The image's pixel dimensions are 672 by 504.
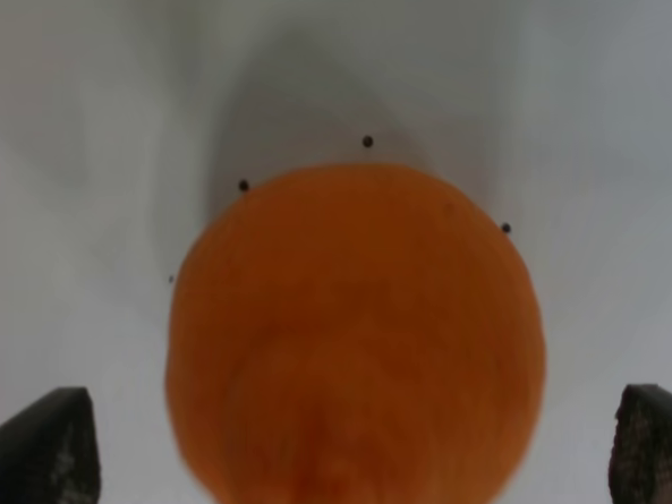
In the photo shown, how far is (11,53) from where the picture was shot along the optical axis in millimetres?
169

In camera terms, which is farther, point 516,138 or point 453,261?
point 516,138

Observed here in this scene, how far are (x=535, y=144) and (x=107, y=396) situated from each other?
132mm

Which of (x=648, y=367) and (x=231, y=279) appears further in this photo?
(x=648, y=367)

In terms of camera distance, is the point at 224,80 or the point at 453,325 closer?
the point at 453,325

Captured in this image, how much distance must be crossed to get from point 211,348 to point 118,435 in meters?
0.085

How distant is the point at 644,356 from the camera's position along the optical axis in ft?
0.608

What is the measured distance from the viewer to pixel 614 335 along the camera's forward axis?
0.184 m

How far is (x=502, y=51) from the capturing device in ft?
0.544

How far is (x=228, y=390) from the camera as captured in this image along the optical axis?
0.121m

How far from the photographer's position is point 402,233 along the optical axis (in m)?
0.128

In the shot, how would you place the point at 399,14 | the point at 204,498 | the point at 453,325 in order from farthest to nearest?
the point at 204,498 > the point at 399,14 > the point at 453,325

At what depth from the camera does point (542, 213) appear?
0.176m

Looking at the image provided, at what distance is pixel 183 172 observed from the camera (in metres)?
0.175

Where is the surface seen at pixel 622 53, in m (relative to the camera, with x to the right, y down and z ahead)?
(0.068, -0.047, 0.166)

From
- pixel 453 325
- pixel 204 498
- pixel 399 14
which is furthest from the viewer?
pixel 204 498

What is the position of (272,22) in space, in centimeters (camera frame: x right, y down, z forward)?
(-1.5, -5.4, 16.5)

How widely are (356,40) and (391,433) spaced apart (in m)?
0.095

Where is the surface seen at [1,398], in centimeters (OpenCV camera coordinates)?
(-9.3, 4.1, 19.3)

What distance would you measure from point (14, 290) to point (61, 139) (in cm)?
4.3

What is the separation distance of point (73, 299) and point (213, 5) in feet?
0.276

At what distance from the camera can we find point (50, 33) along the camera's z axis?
0.549 feet

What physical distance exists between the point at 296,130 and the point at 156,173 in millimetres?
37
